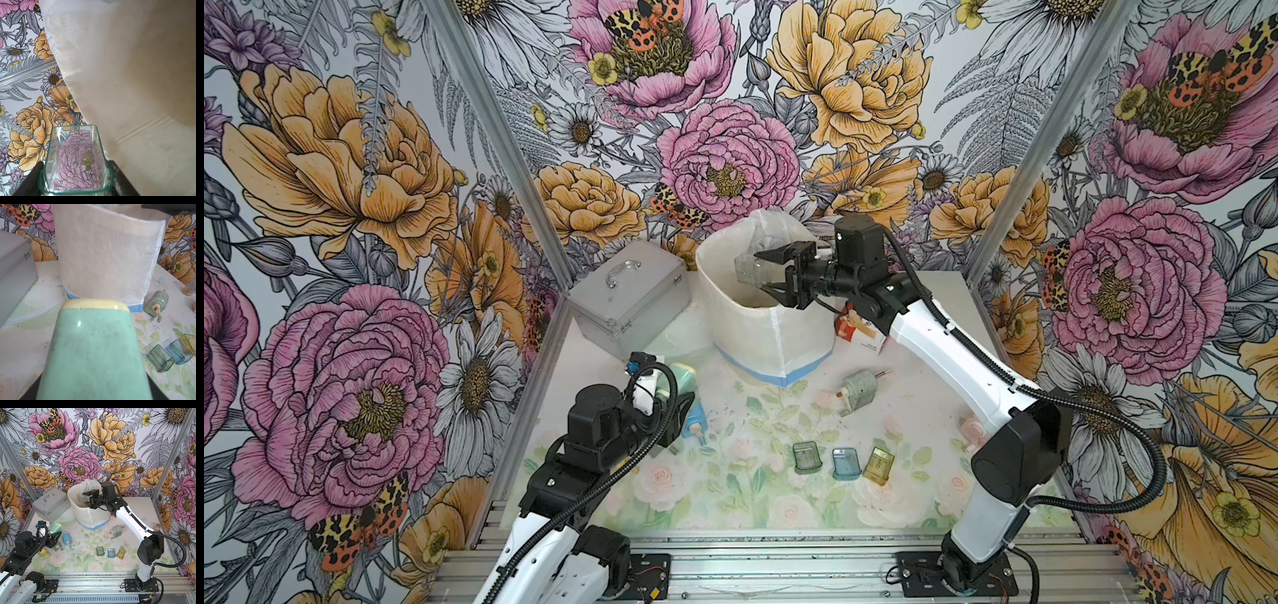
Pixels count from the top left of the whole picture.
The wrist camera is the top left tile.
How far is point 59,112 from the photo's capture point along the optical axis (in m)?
0.62

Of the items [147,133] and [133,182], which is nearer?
[133,182]

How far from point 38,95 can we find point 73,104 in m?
0.22

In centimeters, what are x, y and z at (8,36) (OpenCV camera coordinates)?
(-32.5, -21.1, 34.9)

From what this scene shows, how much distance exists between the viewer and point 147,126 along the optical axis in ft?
0.54

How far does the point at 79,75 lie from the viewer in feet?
0.72

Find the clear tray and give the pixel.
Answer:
[75,163]

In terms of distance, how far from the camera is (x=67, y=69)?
212 millimetres

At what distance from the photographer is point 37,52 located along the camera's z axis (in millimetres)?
511

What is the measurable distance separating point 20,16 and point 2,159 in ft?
2.12

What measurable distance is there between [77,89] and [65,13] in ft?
0.37

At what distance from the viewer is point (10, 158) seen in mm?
506

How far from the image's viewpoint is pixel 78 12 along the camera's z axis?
0.17 m

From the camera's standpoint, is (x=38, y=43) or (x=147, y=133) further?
(x=38, y=43)

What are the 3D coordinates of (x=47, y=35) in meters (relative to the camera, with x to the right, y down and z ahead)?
(-0.083, -0.097, 0.172)

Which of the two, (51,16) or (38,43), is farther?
(38,43)

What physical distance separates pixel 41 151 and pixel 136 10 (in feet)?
2.18

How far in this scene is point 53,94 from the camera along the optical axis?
0.62 metres
